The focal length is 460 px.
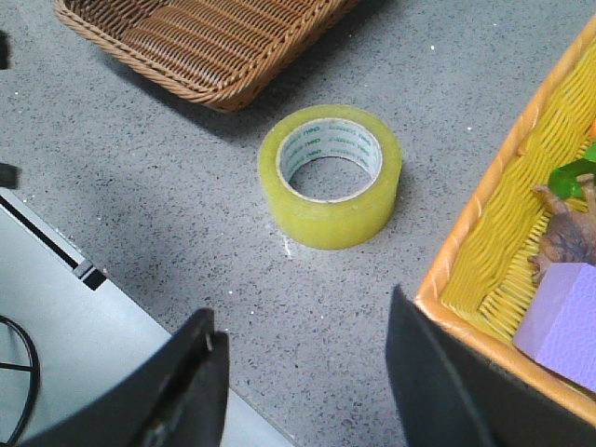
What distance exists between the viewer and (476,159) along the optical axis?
39.6 centimetres

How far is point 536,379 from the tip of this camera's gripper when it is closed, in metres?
0.18

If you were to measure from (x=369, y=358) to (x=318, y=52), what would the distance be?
31.4cm

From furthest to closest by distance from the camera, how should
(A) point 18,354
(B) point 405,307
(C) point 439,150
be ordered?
1. (A) point 18,354
2. (C) point 439,150
3. (B) point 405,307

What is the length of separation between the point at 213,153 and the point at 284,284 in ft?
0.49

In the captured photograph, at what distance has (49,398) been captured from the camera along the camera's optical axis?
118.2 centimetres

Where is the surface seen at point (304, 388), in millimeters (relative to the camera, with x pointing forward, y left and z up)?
(313, -6, -120)

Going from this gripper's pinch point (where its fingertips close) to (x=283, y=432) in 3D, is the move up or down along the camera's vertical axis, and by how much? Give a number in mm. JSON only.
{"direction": "down", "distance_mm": 111}

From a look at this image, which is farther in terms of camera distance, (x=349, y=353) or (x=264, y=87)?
(x=264, y=87)

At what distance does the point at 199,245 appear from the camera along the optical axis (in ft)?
1.24

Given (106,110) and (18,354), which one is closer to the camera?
(106,110)

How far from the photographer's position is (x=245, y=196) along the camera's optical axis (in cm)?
39.9

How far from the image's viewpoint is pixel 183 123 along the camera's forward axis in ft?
1.47

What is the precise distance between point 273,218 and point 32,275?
4.139 feet

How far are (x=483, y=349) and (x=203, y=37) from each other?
1.328ft

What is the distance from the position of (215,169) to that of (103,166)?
0.11 meters

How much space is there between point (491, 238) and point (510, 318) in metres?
0.06

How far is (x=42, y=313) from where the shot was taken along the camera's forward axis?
130.7cm

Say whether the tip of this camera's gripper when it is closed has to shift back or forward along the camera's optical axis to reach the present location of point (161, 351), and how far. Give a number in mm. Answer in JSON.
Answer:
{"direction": "back", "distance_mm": 26}

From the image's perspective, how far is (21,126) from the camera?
46.6 centimetres

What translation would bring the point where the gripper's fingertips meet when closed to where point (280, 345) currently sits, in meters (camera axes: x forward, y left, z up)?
(0.213, 0.013, -0.063)

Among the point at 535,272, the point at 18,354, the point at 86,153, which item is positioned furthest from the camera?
the point at 18,354

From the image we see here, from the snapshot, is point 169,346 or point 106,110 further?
point 106,110

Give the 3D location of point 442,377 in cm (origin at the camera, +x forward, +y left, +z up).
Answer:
(7.9, -2.5, -2.8)

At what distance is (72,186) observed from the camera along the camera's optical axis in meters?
0.42

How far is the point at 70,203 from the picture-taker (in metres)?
0.41

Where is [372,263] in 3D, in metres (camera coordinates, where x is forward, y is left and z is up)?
(0.357, -0.060, -0.039)
